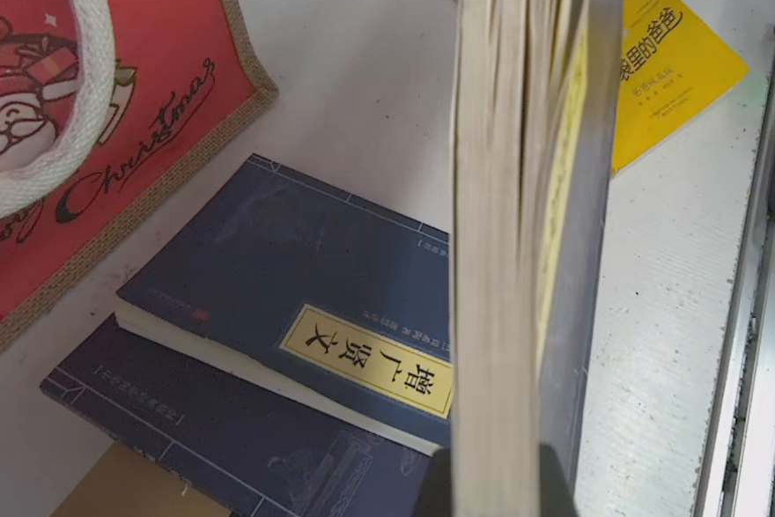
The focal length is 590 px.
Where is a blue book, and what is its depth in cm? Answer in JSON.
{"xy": [294, 289], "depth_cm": 33.3}
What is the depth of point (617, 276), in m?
0.41
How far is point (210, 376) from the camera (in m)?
0.30
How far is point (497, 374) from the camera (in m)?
0.07
